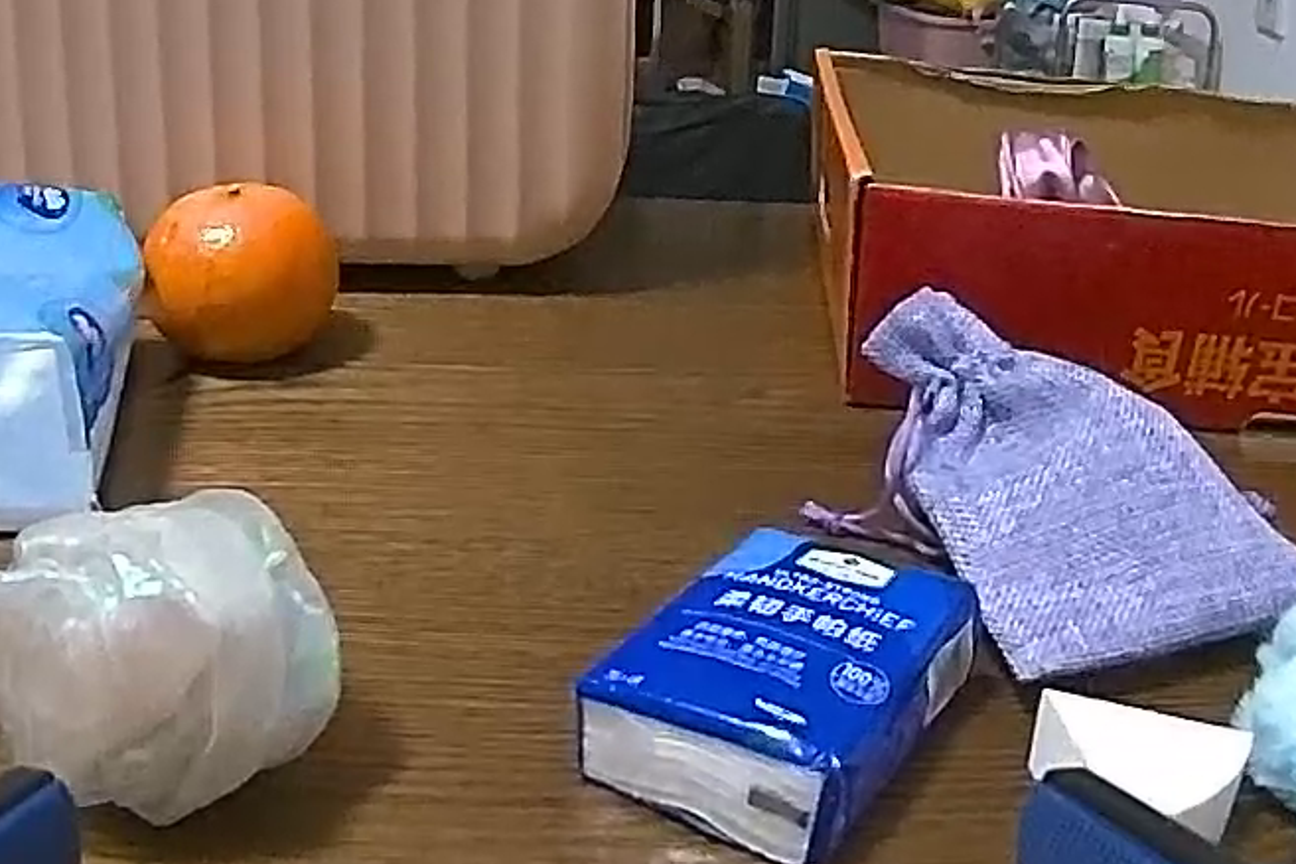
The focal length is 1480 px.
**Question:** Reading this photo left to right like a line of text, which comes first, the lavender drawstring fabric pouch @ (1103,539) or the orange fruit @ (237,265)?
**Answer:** the orange fruit

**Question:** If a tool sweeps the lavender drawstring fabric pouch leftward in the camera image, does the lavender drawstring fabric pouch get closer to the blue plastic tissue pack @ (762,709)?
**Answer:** yes

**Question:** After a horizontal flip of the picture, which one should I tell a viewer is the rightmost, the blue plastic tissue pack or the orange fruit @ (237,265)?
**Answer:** the orange fruit

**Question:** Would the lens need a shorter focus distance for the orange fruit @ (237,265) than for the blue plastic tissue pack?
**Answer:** no

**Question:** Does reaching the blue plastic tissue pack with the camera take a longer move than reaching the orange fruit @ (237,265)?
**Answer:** no

